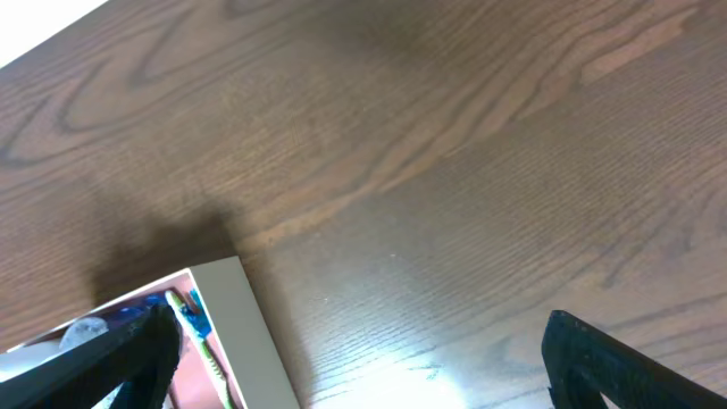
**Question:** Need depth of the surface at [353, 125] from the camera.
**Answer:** 38.3 centimetres

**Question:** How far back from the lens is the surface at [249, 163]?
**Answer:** 39.8 centimetres

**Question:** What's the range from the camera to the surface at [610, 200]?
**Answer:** 34.6 centimetres

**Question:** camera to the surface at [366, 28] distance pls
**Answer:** 38.6 centimetres

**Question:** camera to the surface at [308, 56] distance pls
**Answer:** 39.3 centimetres

